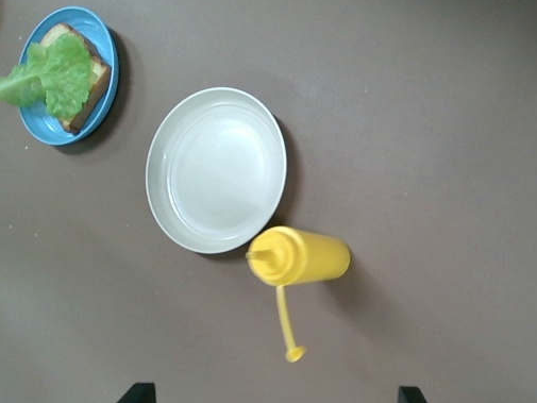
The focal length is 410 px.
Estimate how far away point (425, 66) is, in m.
0.427
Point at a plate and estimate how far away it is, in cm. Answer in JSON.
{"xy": [216, 161], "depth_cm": 51.2}
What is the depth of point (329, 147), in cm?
46.3
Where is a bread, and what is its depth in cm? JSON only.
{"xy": [72, 126], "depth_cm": 58.7}
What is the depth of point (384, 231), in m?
0.437
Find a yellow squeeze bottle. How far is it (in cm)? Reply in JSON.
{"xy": [285, 256], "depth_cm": 31.2}
